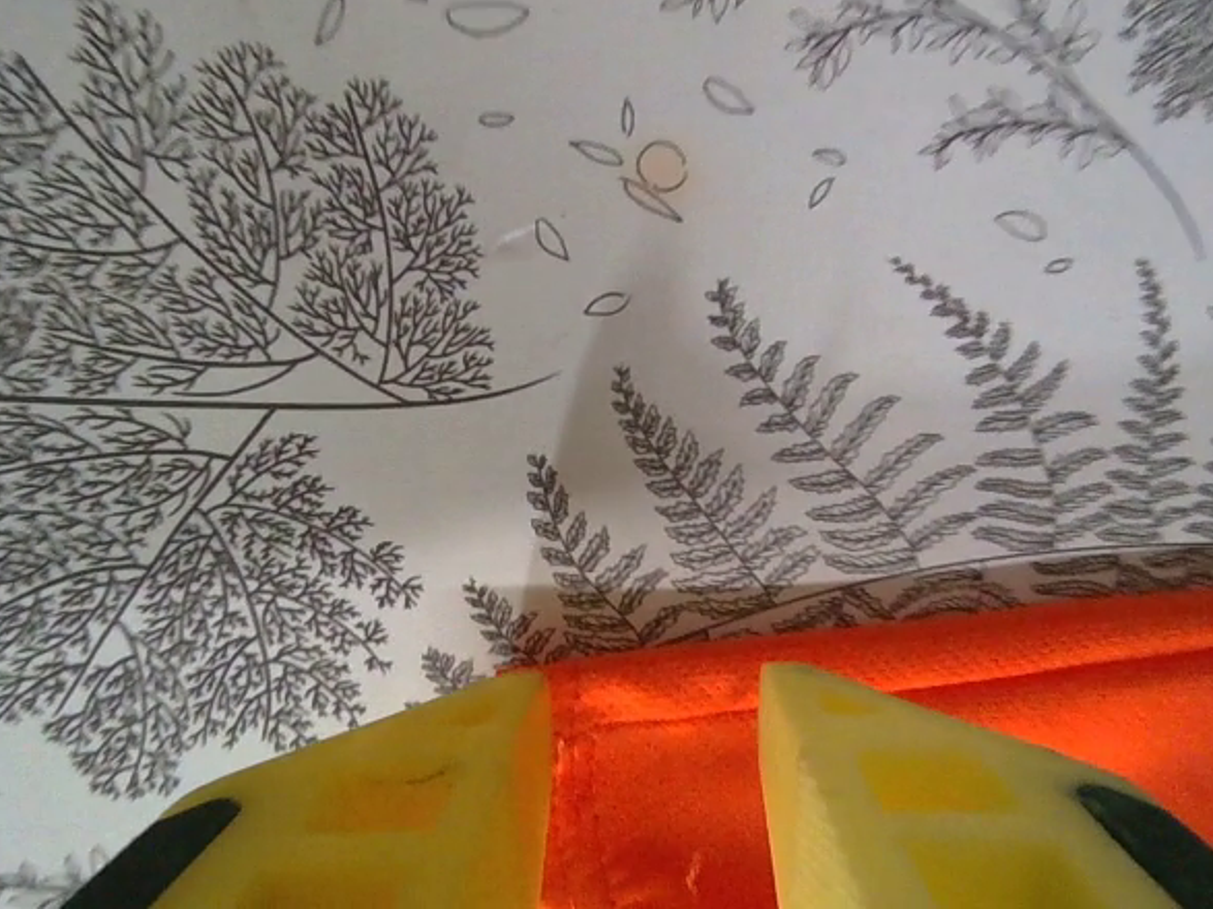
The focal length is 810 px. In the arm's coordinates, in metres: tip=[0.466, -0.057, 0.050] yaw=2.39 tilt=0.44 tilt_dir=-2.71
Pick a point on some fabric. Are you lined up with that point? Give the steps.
Fabric: at (1164, 691)
Going straight down, the gripper lands at: (621, 629)
Offset right in the picture ~ 0.092 m
Offset up in the picture ~ -0.017 m
Picture right, in the arm's axes = (cos(yaw), sin(yaw)) = (cos(2.39), sin(2.39)) = (-0.731, 0.683)
Picture up, in the arm's axes = (-sin(yaw), cos(yaw)) = (-0.683, -0.731)
Move = offset right * picture right + offset up * picture up = 0.092 * (-0.731, 0.683) + (-0.017) * (-0.683, -0.731) = (-0.056, 0.075) m
Goal = tip + move = (0.466, -0.057) + (-0.056, 0.075) = (0.410, 0.018) m
Length of the move = sqrt((-0.056)**2 + 0.075**2) = 0.094 m
Lined up (within 0.02 m)? 0.094 >= 0.02, so no
